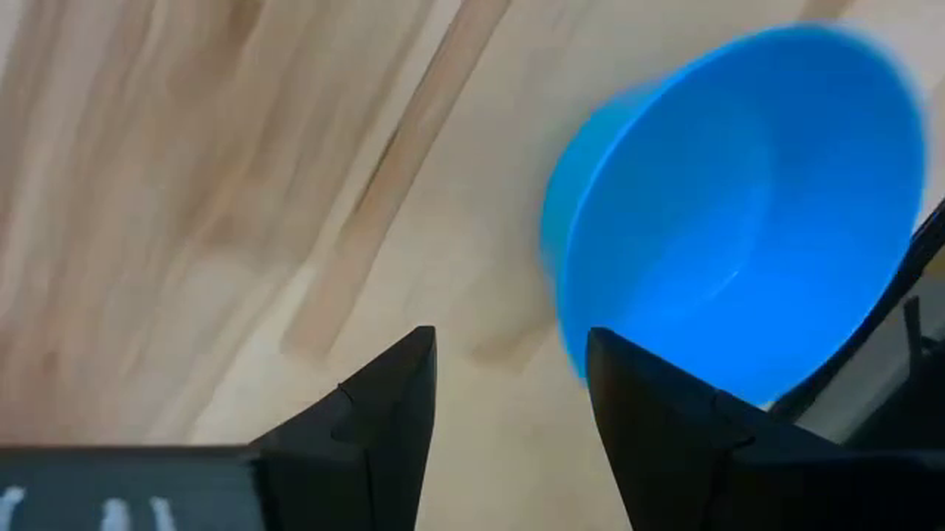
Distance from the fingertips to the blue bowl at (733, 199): 11.4 cm.
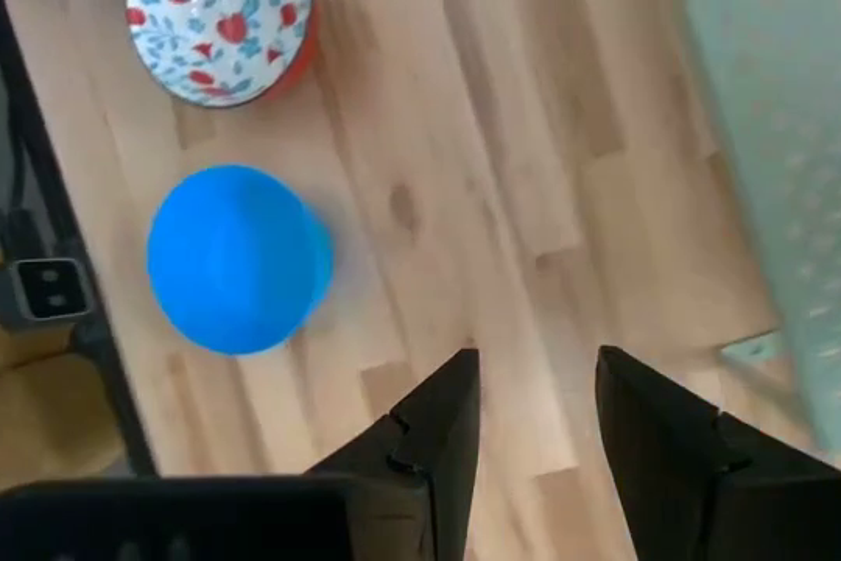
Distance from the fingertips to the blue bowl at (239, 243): 32.2 cm.
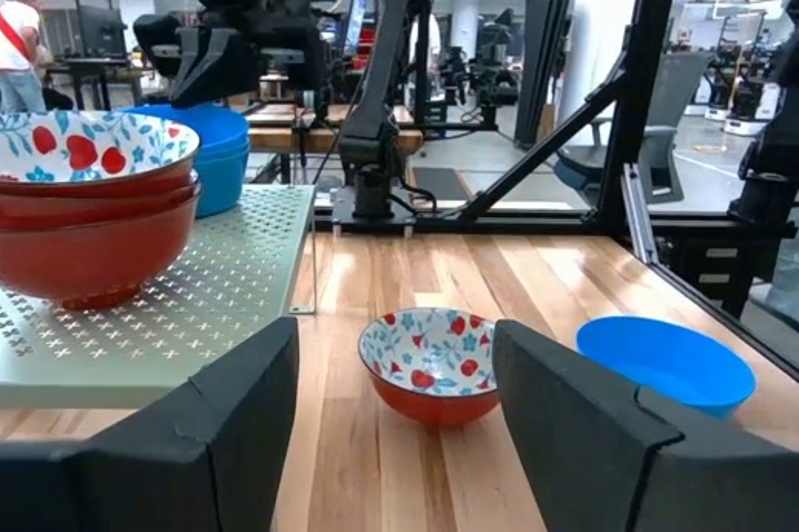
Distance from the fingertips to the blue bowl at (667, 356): 40.6 cm.
